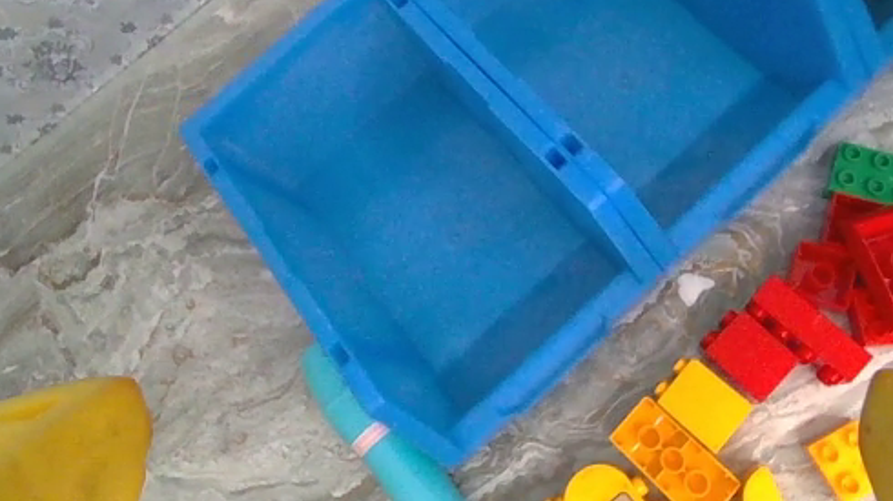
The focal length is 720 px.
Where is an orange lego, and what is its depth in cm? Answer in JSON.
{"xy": [677, 463], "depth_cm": 38.3}
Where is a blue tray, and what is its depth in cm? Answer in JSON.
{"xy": [580, 62], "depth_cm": 48.7}
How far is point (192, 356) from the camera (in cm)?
48.4
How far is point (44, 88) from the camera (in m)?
0.572
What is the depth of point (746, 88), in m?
0.453
